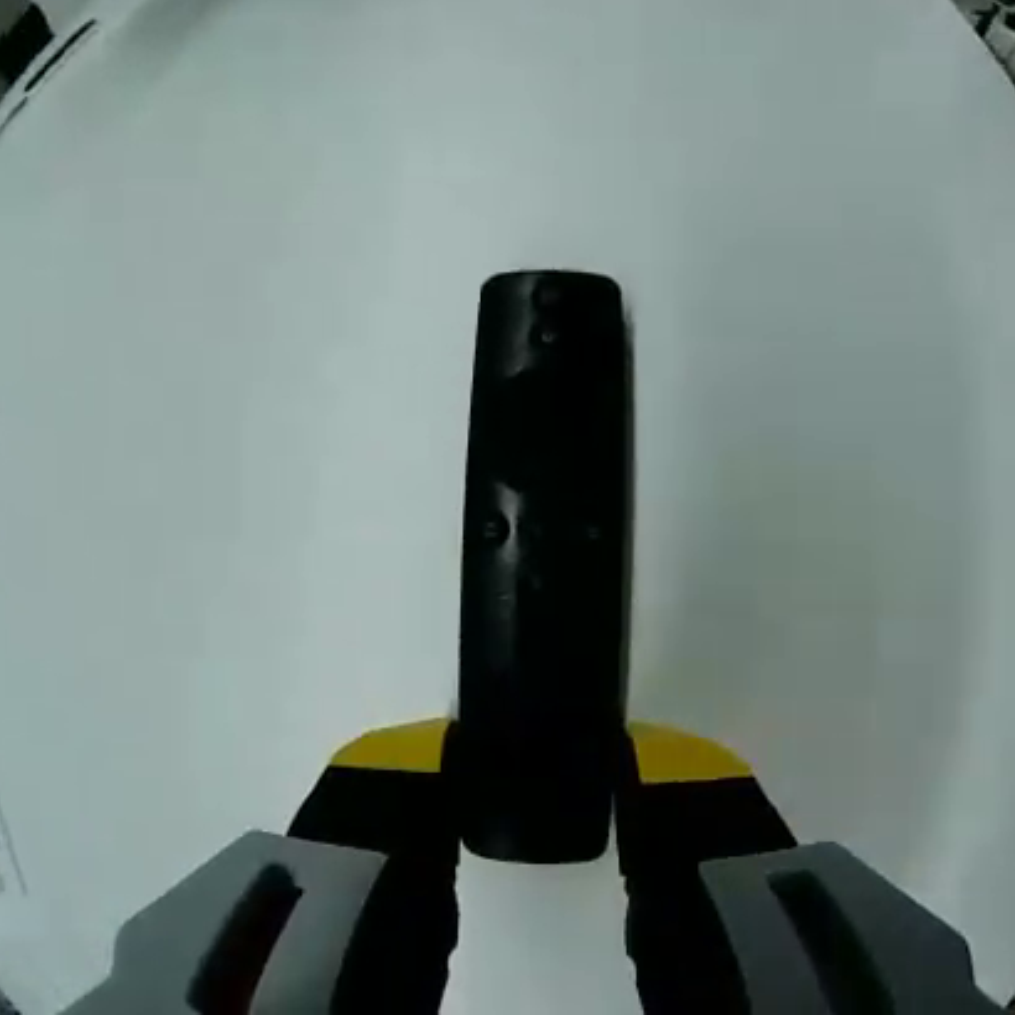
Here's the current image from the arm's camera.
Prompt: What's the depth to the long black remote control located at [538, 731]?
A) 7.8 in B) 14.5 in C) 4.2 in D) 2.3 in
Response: C

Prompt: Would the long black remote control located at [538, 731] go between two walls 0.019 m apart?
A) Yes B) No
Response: B

